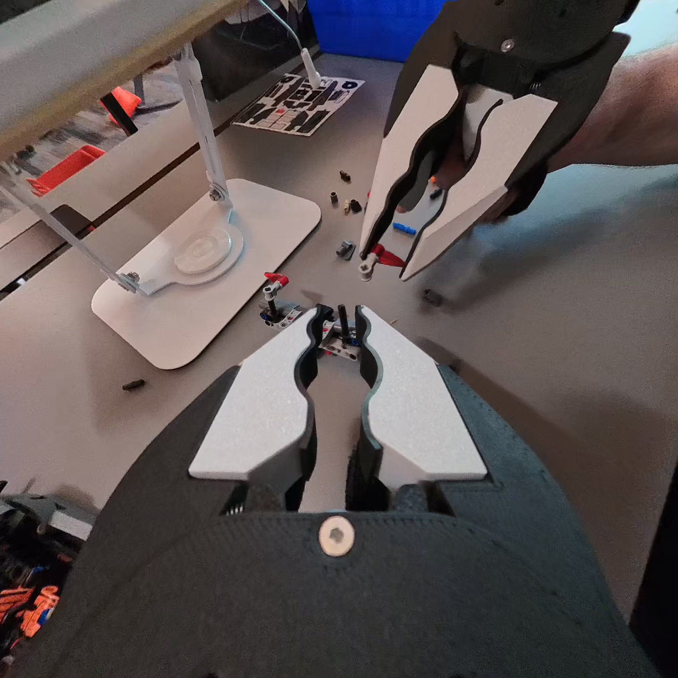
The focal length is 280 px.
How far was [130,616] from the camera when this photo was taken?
0.134ft

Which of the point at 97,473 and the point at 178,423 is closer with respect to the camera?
the point at 178,423

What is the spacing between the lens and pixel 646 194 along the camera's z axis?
0.793 ft

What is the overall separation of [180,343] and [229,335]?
1.71 inches

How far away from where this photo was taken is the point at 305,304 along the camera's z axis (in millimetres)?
252

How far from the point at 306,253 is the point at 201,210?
0.160 metres

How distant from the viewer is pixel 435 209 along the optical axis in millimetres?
278

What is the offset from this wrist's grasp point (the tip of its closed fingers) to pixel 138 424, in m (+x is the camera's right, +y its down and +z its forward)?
(-0.159, 0.083, 0.073)

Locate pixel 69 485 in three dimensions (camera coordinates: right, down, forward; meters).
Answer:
(-0.200, 0.108, 0.211)

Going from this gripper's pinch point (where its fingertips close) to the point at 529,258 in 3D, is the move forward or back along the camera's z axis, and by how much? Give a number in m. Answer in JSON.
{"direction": "forward", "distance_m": 0.081}

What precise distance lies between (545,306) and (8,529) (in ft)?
1.259

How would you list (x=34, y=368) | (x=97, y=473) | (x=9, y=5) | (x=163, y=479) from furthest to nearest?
1. (x=34, y=368)
2. (x=97, y=473)
3. (x=9, y=5)
4. (x=163, y=479)

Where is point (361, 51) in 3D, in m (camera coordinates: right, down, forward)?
(0.036, -0.467, 0.461)

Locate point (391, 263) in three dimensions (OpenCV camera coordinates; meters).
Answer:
(0.030, -0.043, 0.163)

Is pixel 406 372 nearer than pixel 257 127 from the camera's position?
Yes

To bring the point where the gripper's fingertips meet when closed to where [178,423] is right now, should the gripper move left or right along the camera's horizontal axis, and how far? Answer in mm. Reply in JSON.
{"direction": "left", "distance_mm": 42}

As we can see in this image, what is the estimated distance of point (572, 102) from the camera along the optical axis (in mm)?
128

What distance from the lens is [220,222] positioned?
31.7cm

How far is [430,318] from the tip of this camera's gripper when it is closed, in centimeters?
10.2

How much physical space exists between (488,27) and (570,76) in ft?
0.151

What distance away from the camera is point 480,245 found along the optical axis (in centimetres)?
24.8

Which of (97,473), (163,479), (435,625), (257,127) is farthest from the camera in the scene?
(257,127)

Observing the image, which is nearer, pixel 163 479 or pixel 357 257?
pixel 163 479

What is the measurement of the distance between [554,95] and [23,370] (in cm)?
45.1

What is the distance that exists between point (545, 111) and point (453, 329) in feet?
0.426

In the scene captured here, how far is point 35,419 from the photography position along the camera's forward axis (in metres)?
0.244

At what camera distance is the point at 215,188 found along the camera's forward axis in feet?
1.015
